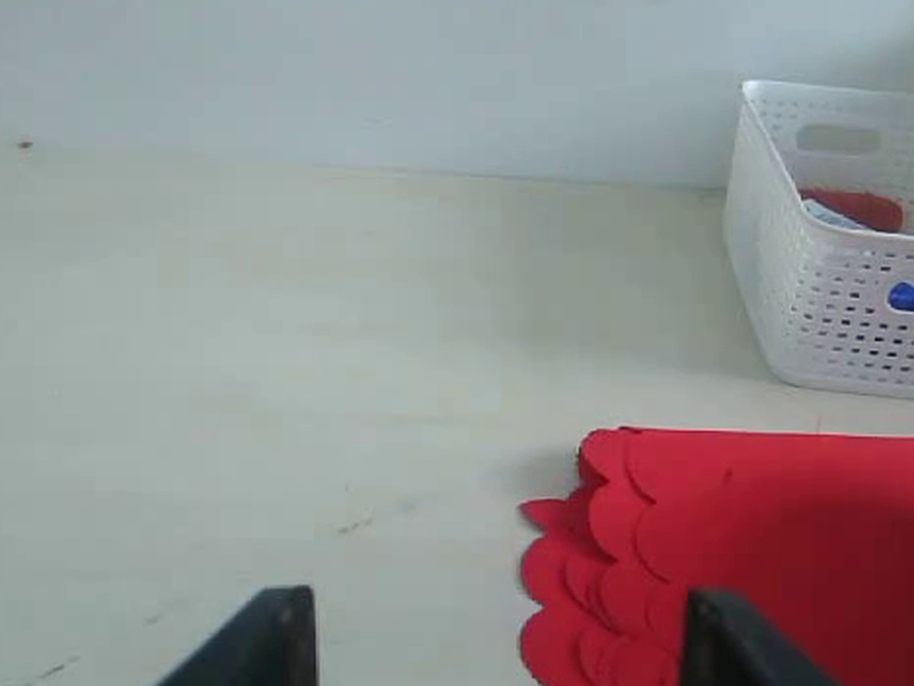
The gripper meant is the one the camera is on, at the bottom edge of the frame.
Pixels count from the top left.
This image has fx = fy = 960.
### Distance from the jaw tips to the red cloth seen at (837, 531) along the approach axis? Give it in cm. No need to be exact. Just the number.
25

### quick check: the red cloth seen at (837, 531) left or right of the tool tip
right

